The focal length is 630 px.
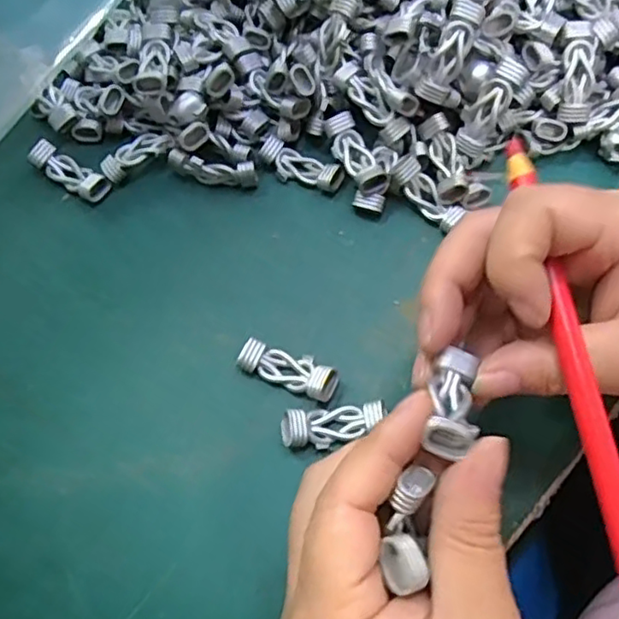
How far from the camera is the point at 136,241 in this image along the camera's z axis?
0.314 m

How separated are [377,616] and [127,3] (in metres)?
0.348

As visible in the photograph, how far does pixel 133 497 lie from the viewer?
264 millimetres

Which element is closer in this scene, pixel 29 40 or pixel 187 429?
pixel 187 429

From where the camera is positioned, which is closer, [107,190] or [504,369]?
[504,369]

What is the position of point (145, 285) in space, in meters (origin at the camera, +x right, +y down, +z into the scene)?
(-0.079, -0.012, 0.303)

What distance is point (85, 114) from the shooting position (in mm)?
337

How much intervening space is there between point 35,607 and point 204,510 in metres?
0.075

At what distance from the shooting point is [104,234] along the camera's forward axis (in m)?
0.317

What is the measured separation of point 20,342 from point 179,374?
7.8 cm

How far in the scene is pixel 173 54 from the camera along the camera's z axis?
1.070ft

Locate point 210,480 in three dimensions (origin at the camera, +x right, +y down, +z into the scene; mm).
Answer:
(-42, 72, 266)

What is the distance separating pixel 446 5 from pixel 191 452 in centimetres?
25.5

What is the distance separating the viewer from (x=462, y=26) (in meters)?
0.292

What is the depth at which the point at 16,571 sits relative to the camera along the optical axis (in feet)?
0.838

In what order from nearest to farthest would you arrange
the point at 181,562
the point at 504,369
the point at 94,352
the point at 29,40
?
the point at 504,369 < the point at 181,562 < the point at 94,352 < the point at 29,40

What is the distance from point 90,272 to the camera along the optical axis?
30.8 centimetres

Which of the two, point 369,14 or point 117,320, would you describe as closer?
point 117,320

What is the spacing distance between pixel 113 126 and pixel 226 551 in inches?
8.83

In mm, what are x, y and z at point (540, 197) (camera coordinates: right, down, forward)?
(72, -35, 196)

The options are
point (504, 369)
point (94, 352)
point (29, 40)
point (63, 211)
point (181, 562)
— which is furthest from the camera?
point (29, 40)

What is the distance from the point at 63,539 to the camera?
259mm

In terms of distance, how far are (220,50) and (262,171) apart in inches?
2.68
